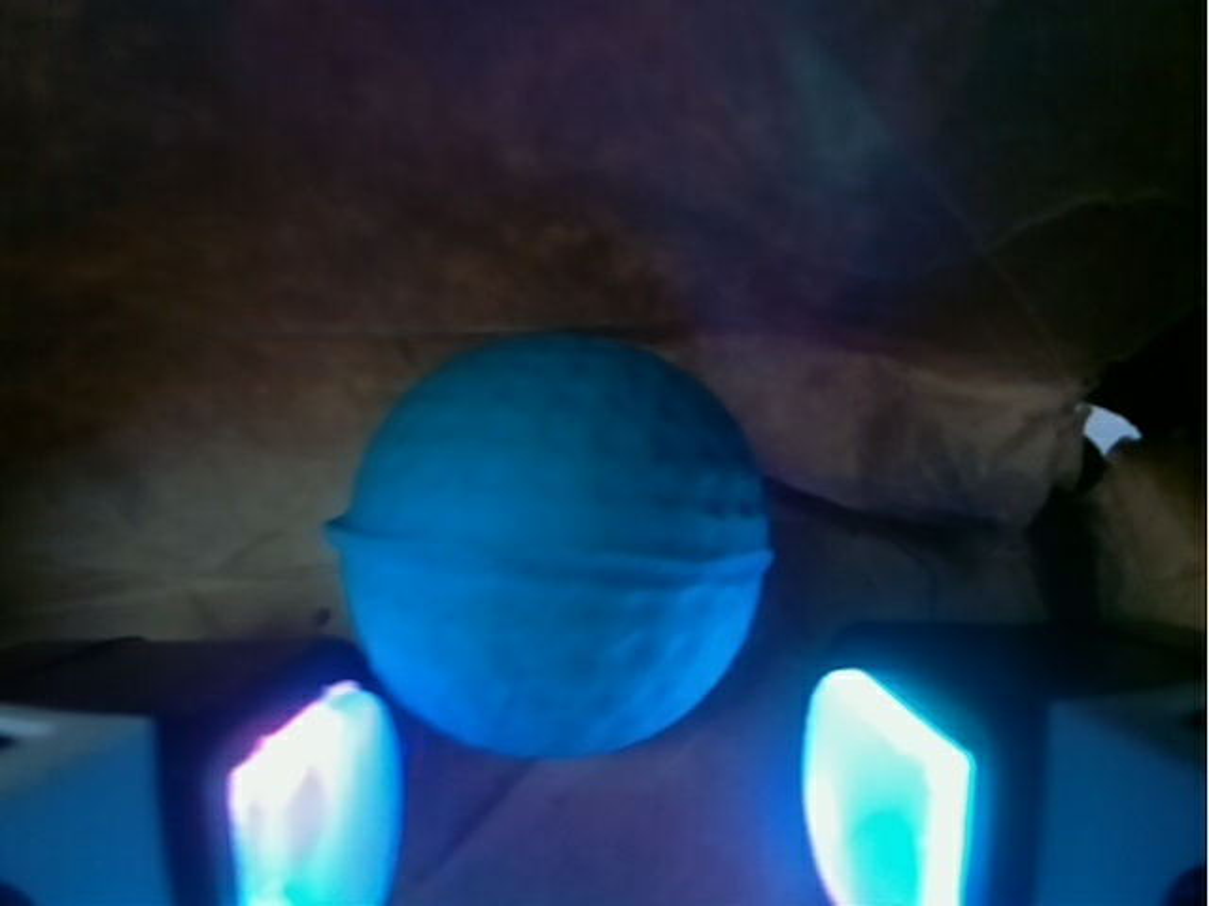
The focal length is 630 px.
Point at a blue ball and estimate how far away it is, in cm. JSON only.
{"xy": [552, 536], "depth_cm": 4.9}
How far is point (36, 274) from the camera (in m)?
0.06
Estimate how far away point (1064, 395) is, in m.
0.06
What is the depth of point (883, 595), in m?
0.07
